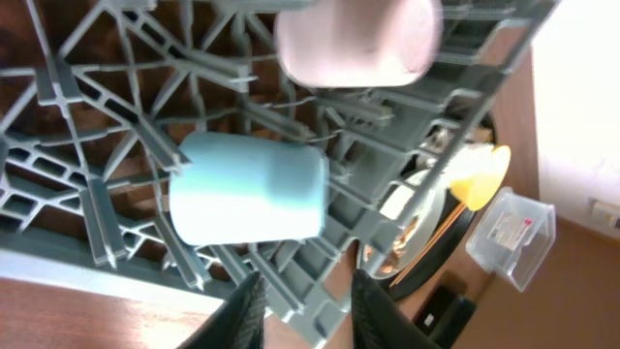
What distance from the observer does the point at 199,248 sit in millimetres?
264

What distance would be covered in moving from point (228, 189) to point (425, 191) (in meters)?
0.199

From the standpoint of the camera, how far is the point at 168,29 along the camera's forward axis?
0.195 m

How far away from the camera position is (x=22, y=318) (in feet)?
0.711

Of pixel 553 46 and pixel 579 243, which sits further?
pixel 579 243

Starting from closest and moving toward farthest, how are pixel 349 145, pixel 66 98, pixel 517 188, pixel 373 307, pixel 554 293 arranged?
pixel 373 307
pixel 66 98
pixel 349 145
pixel 517 188
pixel 554 293

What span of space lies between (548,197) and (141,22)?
3.950 ft

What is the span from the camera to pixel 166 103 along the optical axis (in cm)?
21.3

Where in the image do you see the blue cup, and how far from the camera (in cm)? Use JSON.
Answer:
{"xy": [246, 189], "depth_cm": 17.6}

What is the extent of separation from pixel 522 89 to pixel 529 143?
213 mm

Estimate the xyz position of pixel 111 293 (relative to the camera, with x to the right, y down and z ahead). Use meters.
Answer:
(-0.139, 0.083, 0.218)

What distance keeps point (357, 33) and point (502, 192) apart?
0.738m

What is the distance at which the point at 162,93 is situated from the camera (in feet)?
0.676

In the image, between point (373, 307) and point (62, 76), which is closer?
point (373, 307)

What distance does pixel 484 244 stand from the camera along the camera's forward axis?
0.726 metres

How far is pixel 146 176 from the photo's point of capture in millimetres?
221

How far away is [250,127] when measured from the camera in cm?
25.2

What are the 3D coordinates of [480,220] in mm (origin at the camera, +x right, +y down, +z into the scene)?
(410, 109, 750)
